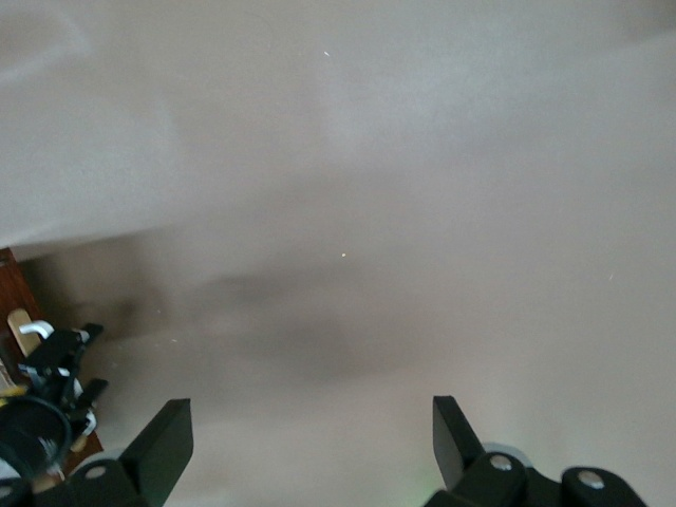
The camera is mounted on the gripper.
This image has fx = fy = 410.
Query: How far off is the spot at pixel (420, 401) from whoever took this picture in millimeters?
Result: 675 mm
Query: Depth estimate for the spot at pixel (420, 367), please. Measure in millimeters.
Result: 656 mm
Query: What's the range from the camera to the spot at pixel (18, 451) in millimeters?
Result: 428 mm
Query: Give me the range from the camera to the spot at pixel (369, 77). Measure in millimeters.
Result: 540 mm
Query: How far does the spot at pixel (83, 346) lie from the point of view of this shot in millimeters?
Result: 535 mm
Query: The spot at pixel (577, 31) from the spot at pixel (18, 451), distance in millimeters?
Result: 805 mm
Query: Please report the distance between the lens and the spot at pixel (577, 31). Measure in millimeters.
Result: 506 mm
